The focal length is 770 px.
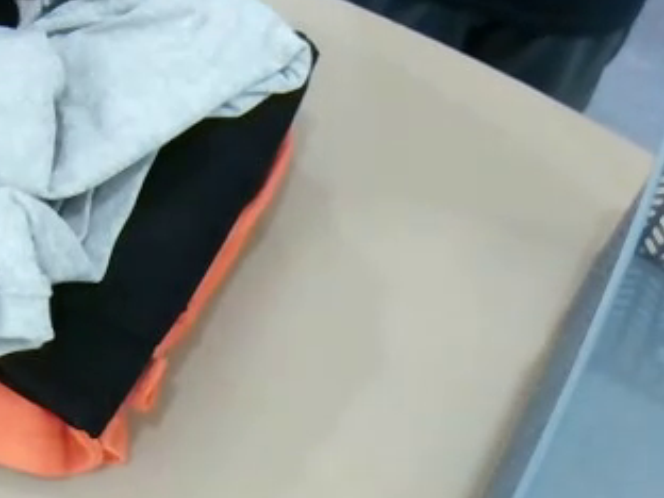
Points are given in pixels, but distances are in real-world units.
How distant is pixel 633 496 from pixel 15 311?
354mm

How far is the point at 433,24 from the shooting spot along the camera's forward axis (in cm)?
74.0

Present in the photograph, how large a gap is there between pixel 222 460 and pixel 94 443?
7.4 cm

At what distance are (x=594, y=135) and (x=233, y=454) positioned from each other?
345mm

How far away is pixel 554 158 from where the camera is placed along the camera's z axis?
53.2 centimetres

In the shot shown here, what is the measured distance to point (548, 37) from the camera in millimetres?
719

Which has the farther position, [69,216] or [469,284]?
[469,284]

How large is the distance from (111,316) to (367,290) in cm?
16.9

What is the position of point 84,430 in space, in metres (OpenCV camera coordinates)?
(-0.116, 0.083, 0.341)

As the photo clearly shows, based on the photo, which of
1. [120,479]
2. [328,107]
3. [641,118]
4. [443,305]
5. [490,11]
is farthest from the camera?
[641,118]

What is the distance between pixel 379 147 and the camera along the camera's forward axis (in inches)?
20.51

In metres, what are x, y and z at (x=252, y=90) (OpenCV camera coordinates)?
(-0.041, -0.085, 0.404)

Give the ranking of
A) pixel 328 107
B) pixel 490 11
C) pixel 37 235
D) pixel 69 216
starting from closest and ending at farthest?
pixel 37 235, pixel 69 216, pixel 328 107, pixel 490 11

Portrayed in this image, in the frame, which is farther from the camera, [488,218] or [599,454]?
[488,218]

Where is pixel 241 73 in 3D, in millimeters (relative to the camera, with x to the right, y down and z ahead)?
(-46, -93, 400)

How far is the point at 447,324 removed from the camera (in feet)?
1.524

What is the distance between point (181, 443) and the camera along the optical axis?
0.415 meters

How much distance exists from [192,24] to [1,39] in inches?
4.12

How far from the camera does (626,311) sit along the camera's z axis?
47.5cm

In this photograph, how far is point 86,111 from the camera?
383 mm

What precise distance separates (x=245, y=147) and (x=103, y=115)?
0.077 metres

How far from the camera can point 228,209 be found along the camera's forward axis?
398 millimetres
